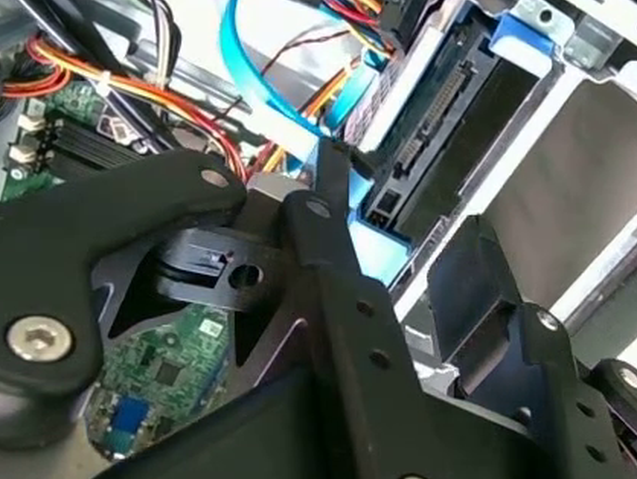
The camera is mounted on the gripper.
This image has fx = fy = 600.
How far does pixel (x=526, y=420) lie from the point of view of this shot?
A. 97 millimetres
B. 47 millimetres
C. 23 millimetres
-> A. 97 millimetres
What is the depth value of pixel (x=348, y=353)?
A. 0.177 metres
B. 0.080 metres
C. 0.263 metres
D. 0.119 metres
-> B. 0.080 metres
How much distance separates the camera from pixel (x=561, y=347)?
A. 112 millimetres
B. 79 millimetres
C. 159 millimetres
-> A. 112 millimetres
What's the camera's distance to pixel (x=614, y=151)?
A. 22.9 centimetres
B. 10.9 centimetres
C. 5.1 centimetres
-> A. 22.9 centimetres
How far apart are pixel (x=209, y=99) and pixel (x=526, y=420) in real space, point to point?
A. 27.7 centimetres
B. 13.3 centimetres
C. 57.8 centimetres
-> A. 27.7 centimetres
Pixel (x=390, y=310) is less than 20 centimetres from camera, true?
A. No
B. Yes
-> B. Yes
